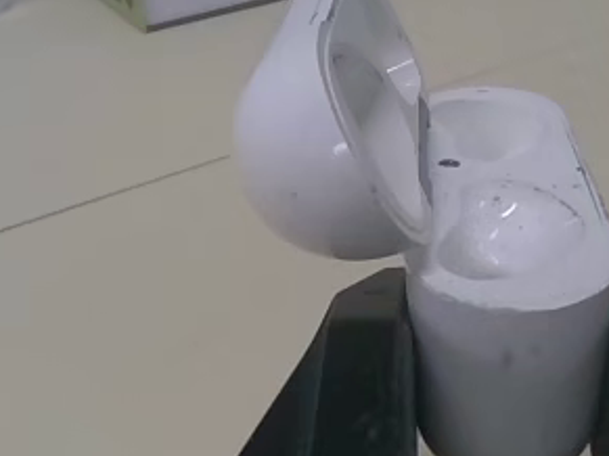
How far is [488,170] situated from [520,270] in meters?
0.018

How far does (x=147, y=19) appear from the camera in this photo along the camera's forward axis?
43.6 cm

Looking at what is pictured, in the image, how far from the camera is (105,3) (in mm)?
483

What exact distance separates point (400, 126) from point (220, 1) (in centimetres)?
37.9

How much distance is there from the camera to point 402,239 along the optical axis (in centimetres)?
7.5

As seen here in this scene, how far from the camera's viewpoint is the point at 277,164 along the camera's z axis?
72 mm

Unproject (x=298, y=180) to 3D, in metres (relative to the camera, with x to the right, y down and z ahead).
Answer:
(0.000, -0.004, 0.072)

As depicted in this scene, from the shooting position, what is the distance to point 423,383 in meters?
0.081

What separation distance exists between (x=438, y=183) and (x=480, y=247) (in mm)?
12

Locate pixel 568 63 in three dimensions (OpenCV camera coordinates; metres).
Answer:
(0.116, -0.073, 0.348)

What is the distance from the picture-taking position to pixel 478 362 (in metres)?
0.075

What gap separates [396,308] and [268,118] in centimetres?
2.3

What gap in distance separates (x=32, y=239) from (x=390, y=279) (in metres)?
0.210

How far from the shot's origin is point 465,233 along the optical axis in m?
0.079

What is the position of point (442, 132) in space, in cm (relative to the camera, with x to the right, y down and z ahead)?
(1.7, -1.2, 9.9)

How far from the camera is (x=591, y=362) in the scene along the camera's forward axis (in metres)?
0.076

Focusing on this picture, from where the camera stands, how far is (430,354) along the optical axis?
3.10 inches
